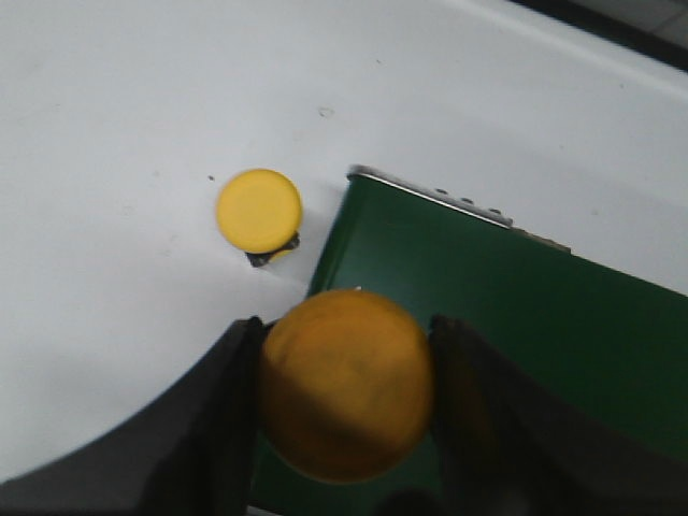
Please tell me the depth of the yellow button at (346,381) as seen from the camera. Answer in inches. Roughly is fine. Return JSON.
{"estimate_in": 4}
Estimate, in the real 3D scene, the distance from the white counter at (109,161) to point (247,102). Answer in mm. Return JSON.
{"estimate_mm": 86}
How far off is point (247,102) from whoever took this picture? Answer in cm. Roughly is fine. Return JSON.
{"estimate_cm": 32}
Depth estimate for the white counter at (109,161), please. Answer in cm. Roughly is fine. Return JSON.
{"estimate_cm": 30}
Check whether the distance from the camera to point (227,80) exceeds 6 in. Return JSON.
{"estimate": true}
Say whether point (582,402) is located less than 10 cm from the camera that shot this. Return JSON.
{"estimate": false}
